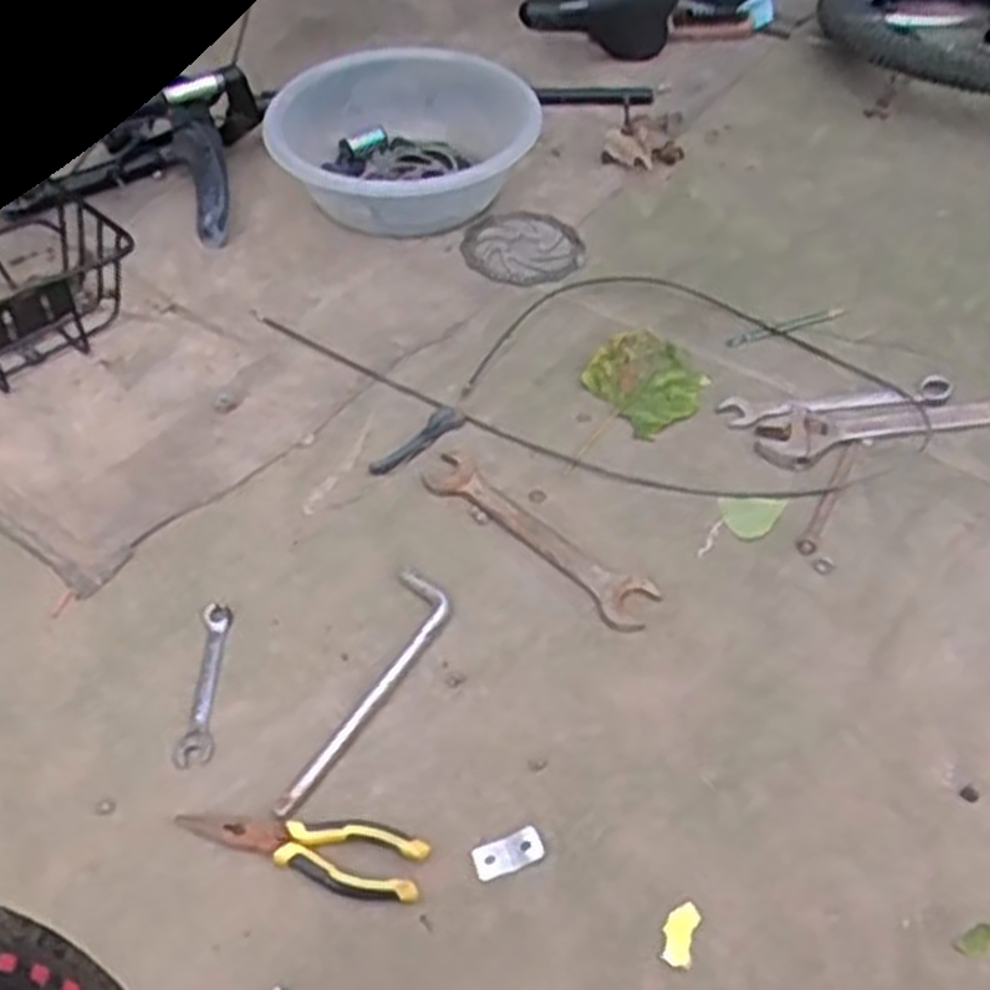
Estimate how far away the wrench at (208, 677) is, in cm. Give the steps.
Opposite edges: (223, 604), (186, 769)
Real size across the line of sight ~ 14.3 cm
Size in pixels = sqrt((223 - 186)**2 + (769 - 604)**2) = 169 px
Focal length ~ 1040 px
Distance = focal length * real size / size in pixels = 1040 * 14.3 / 169 = 88.0 cm
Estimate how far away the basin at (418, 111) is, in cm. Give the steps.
Opposite edges: (261, 133), (541, 133)
Real size across the line of sight ~ 36.4 cm
Size in pixels = 541 - 261 = 280 px
Distance = focal length * real size / size in pixels = 1040 * 36.4 / 280 = 135.2 cm
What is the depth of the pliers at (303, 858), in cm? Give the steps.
Opposite edges: (176, 822), (415, 883)
Real size across the line of sight ~ 18.4 cm
Size in pixels = sqrt((415 - 176)**2 + (883 - 822)**2) = 247 px
Distance = focal length * real size / size in pixels = 1040 * 18.4 / 247 = 77.5 cm
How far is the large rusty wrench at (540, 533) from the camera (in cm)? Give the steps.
Opposite edges: (422, 473), (644, 624)
Real size across the line of sight ~ 25.7 cm
Size in pixels = sqrt((644 - 422)**2 + (624 - 473)**2) = 268 px
Distance = focal length * real size / size in pixels = 1040 * 25.7 / 268 = 99.7 cm
